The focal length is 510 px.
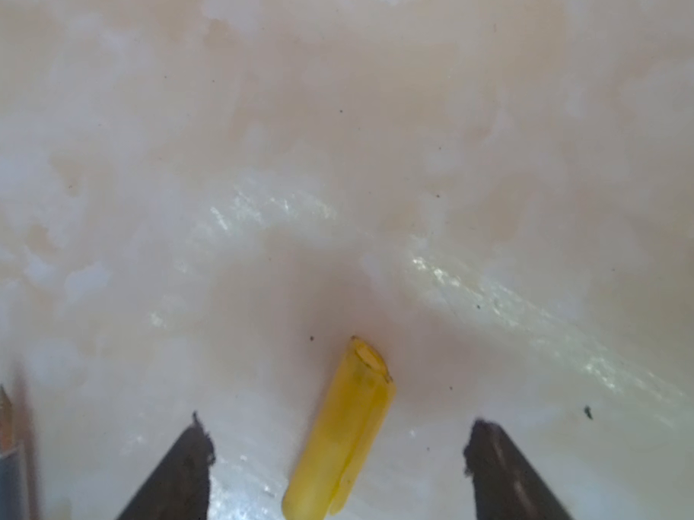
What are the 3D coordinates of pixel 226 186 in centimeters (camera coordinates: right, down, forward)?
(-3.2, -1.9, 13.4)

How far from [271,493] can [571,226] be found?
101 millimetres

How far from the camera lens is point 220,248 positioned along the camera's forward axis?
136 millimetres

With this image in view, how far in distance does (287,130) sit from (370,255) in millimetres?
38

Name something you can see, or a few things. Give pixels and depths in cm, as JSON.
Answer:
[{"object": "yellow cap", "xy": [332, 461], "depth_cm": 13.8}]

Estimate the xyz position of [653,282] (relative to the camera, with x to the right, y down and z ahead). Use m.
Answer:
(0.078, 0.004, 0.134)

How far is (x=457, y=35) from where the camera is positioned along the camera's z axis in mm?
127

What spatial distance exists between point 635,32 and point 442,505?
0.124 m

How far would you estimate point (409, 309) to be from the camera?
0.448 feet

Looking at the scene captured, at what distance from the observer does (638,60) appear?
12.6cm

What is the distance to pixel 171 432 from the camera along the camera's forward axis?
0.143 meters

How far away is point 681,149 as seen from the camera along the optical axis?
129 mm

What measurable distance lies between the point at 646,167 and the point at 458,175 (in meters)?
0.048

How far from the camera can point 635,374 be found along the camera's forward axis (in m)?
0.137

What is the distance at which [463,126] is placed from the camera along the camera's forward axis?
130mm
